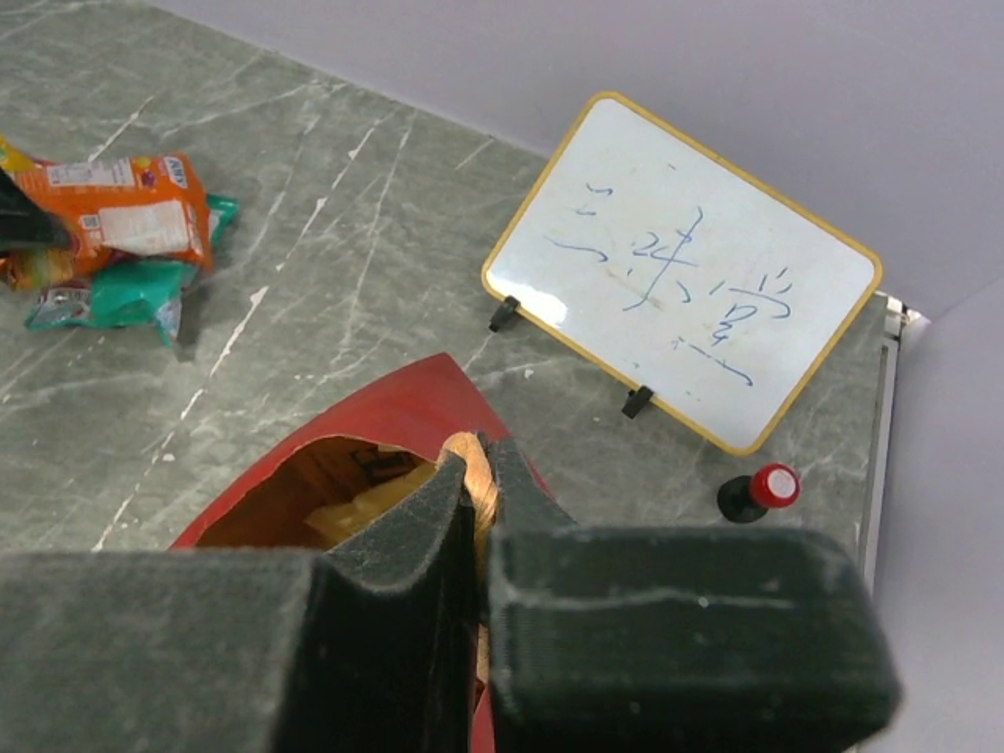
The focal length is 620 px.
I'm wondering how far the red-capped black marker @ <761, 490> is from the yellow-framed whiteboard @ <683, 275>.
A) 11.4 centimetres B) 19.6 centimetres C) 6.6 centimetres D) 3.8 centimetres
B
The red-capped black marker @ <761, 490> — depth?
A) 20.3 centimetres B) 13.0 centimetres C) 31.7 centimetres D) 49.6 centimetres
D
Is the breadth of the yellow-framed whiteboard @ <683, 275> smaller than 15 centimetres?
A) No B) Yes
A
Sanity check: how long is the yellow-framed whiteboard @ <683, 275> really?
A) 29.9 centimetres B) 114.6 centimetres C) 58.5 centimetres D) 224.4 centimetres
A
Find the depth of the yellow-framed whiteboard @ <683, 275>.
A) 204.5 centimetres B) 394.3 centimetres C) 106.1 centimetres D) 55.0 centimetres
D
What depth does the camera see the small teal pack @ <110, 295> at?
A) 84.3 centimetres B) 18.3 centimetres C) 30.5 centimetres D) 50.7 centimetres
D
